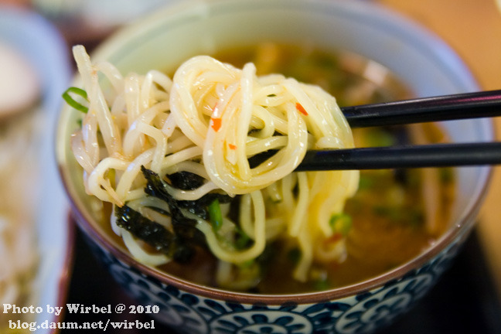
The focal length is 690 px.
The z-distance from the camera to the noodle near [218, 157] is 0.20 m.
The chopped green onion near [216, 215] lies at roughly 0.22 m from the camera.
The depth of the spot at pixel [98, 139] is 0.23 m.
